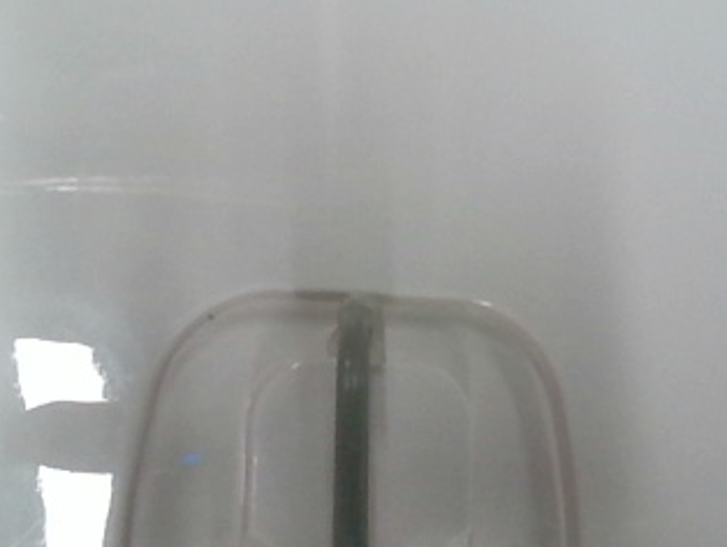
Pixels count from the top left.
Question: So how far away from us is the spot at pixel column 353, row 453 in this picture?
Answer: 191 millimeters

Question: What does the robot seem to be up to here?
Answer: No clear task can be made out, as only a plain, pale surface lies ahead of the clear part at the bottom.

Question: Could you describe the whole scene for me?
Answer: The view is mostly a smooth, pale grey surface, slightly blurry, with bright white patches at the left edge. At the bottom centre is a see-through piece with rounded corners, and a dark upright bar runs down its middle.

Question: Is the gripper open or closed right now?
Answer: Can't tell from this view

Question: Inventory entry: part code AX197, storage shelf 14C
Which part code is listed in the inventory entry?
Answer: AX197

